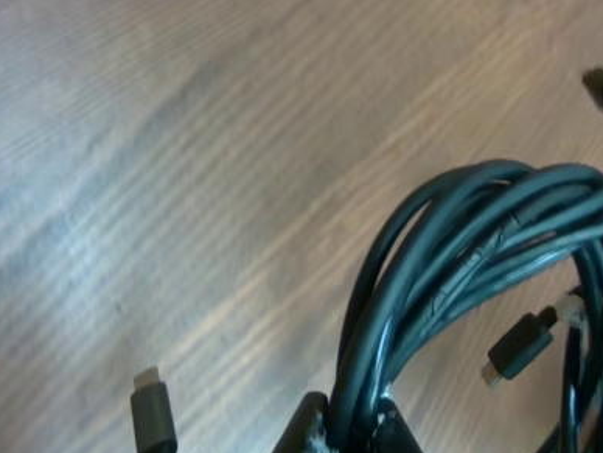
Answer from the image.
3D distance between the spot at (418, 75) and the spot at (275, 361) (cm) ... 27
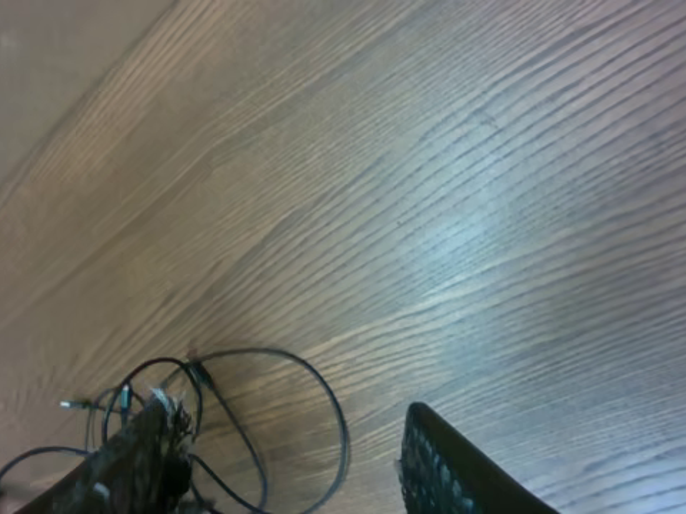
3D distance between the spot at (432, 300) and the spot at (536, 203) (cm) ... 11
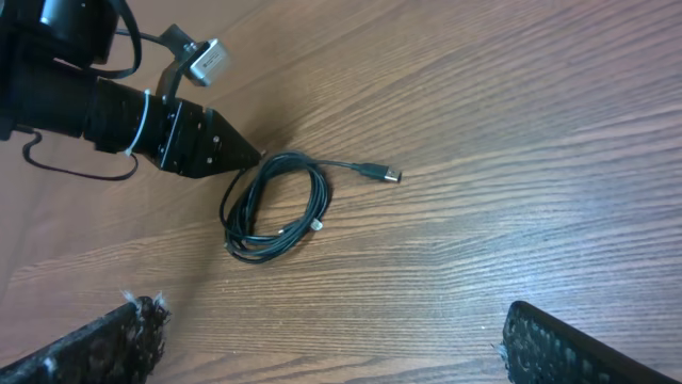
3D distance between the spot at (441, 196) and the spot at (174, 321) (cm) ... 37
